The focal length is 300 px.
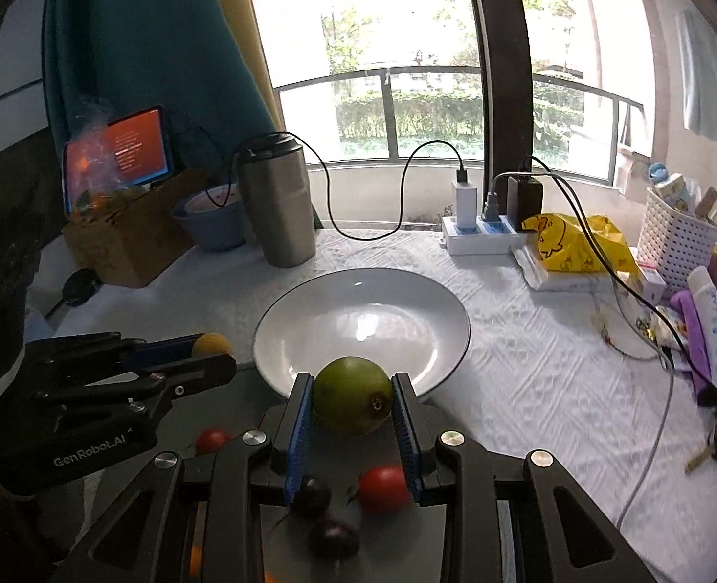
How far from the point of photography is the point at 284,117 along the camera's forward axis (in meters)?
1.793

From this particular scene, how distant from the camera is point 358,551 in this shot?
0.124 metres

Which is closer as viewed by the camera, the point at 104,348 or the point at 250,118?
the point at 104,348

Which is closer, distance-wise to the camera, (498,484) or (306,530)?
(498,484)

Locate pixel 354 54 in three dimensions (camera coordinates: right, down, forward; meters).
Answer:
(-0.015, -1.471, 1.440)

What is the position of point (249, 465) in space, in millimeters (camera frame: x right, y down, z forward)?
(-29, 45, 66)

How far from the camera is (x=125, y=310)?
353 mm

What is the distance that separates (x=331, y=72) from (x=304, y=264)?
1777 mm

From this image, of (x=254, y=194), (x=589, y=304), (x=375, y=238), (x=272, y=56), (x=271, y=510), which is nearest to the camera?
(x=271, y=510)

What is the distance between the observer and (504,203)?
0.398m

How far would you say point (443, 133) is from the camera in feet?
5.433

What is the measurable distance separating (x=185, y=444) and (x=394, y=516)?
6.60 inches

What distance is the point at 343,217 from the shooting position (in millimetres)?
2034

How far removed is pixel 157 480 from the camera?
0.052 m

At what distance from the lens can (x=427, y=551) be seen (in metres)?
0.118

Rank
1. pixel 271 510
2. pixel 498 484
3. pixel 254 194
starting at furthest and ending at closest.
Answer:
pixel 254 194 → pixel 271 510 → pixel 498 484

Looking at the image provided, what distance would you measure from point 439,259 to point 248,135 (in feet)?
1.091

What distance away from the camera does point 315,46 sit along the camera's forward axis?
143.5 centimetres

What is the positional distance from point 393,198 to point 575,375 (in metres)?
1.804

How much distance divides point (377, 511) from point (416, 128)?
6.438 feet

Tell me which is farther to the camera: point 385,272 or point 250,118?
point 250,118

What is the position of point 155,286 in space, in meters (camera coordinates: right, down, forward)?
(-0.322, -0.011, 0.400)

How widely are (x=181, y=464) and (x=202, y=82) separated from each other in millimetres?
593
